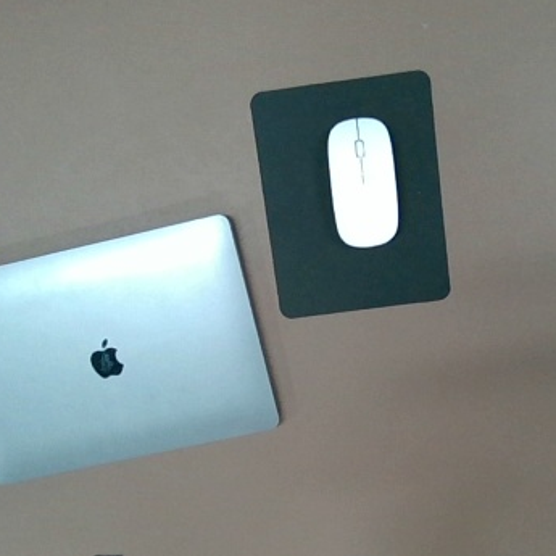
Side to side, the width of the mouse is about 6 centimetres.
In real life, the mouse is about 11 centimetres long.
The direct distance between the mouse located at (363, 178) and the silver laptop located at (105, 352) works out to 30 centimetres.
